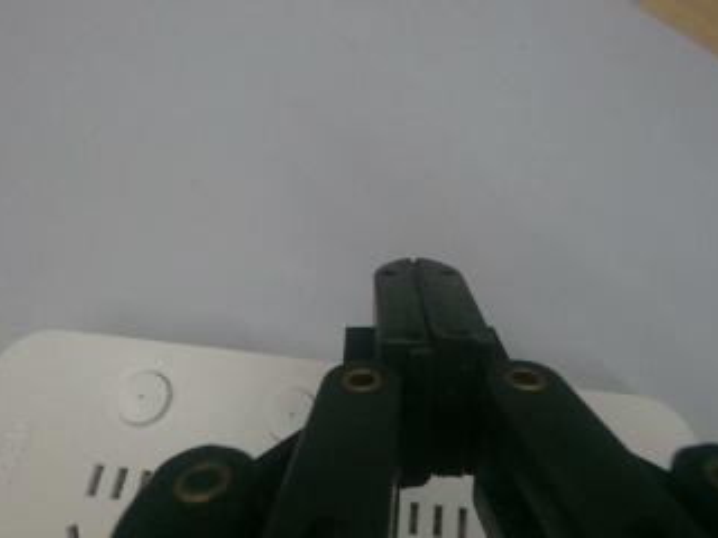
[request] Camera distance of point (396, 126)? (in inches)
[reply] ~8.5 inches
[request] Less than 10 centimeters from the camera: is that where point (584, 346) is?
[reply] no
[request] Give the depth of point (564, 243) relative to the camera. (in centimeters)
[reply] ~19.5 centimeters
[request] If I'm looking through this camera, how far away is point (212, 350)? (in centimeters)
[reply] ~14.2 centimeters
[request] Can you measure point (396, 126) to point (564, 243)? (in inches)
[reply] ~3.4 inches
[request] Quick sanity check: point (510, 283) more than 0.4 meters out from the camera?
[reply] no
